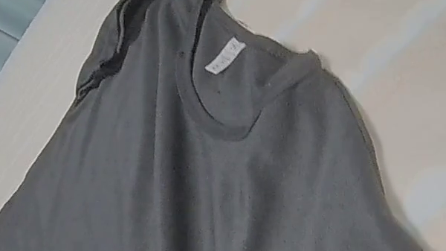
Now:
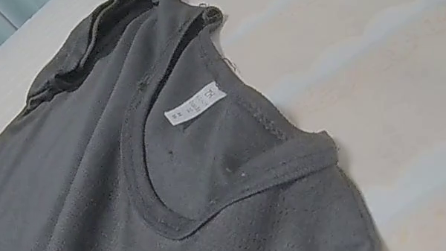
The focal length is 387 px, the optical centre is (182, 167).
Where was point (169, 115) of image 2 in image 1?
[209, 68]
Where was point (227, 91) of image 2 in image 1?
[244, 41]
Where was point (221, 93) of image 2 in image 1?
[241, 44]
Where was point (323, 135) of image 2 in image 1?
[310, 52]
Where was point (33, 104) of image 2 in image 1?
[83, 94]
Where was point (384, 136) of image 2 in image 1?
[348, 44]
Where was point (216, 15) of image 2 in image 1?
out of view
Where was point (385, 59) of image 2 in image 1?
out of view
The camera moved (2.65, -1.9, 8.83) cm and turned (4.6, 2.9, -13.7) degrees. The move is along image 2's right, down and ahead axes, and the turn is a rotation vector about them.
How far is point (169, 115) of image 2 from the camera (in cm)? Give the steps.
Same point in image 1: (209, 68)
Lens distortion: small
Without the rotation = (209, 68) rotated by (-4.6, -2.9, 13.7) degrees = (208, 107)
Shift in x = 208 − 169 = 39 px
Pixels from centre = 208 − 182 = 26 px
Depth = (focal length × move right − pixels from centre × move ahead) ÷ shift = (387 × 2.65 − 26 × 8.83) ÷ 39 = (1025.55 − 229.58) ÷ 39 = 795.97 ÷ 39 = 20.4 cm
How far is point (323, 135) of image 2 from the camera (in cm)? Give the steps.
Same point in image 1: (310, 52)
Lens distortion: too large to triangulate
Depth by eye ≈ 12.7 cm
